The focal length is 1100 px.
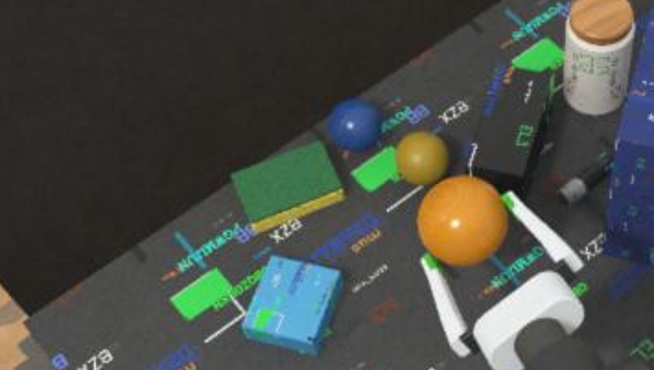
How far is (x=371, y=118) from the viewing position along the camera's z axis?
1.166 metres

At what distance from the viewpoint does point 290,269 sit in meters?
1.105

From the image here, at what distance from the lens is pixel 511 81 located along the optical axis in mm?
1139

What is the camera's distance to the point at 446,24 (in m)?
1.665

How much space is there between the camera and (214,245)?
3.828 ft

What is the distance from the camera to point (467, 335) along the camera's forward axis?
2.850 ft

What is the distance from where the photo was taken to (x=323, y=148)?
3.877 ft

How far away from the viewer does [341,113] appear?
3.831ft

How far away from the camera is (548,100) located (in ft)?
3.720
